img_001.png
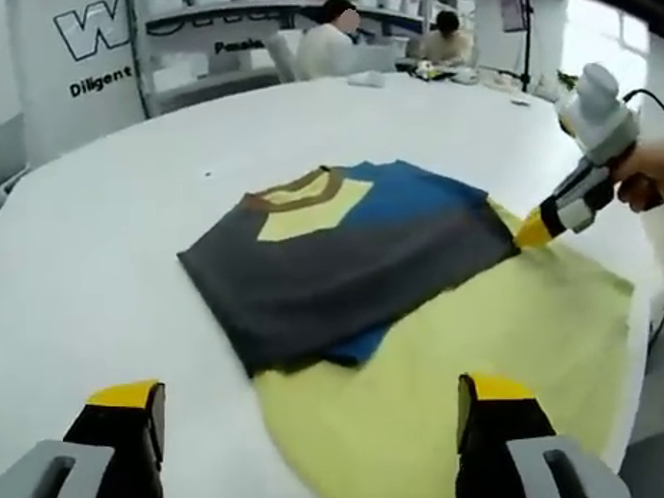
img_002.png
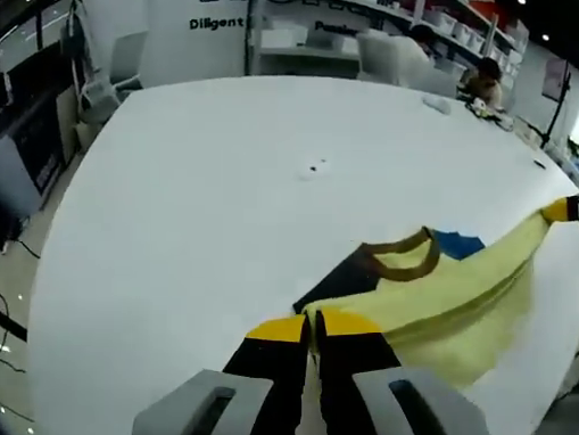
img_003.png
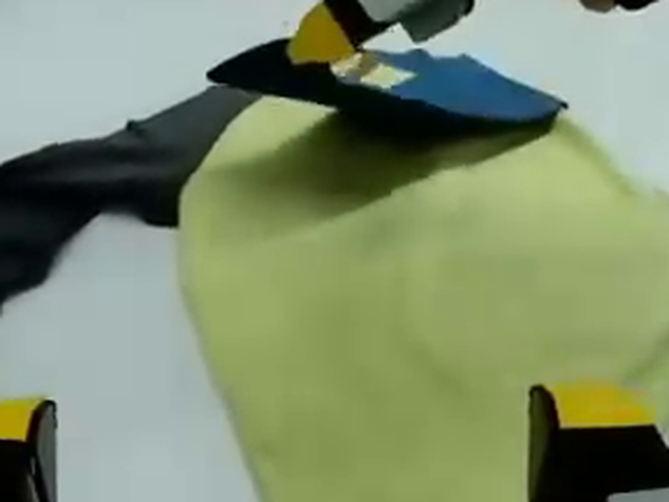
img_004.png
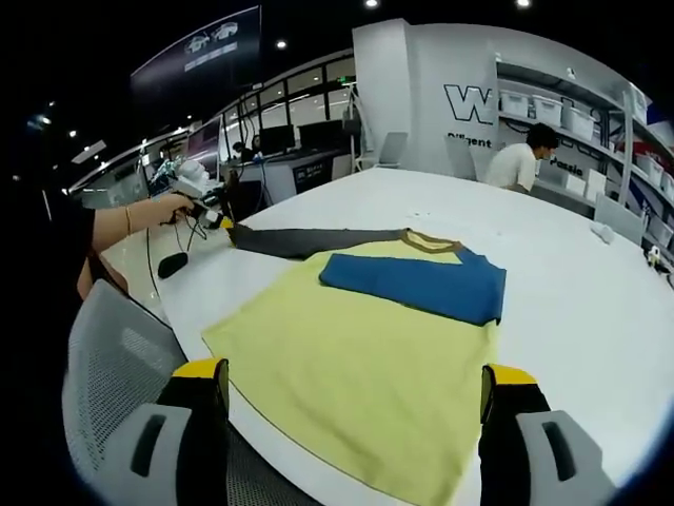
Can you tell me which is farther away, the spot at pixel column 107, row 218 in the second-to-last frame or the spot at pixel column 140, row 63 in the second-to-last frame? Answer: spot at pixel column 140, row 63 in the second-to-last frame
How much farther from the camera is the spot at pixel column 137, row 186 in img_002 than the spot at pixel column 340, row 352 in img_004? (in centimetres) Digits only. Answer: 9.4
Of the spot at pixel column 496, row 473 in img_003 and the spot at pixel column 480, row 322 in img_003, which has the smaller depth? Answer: spot at pixel column 496, row 473 in img_003
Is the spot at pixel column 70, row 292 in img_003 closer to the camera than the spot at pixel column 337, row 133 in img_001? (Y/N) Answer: Y
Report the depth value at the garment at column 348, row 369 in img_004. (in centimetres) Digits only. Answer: 22.6
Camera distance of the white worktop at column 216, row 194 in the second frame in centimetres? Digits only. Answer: 34.4
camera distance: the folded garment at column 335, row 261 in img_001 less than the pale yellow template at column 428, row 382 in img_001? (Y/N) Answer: N
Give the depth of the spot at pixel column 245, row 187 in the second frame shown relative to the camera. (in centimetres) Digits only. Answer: 35.9
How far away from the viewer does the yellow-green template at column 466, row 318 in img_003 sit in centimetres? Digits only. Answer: 25.1
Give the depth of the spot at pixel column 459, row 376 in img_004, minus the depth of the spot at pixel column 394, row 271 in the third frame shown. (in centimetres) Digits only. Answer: -7.4
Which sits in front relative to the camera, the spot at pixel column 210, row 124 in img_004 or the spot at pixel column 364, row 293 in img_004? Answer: spot at pixel column 364, row 293 in img_004
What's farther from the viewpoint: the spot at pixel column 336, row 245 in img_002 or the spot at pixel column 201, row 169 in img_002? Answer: spot at pixel column 201, row 169 in img_002
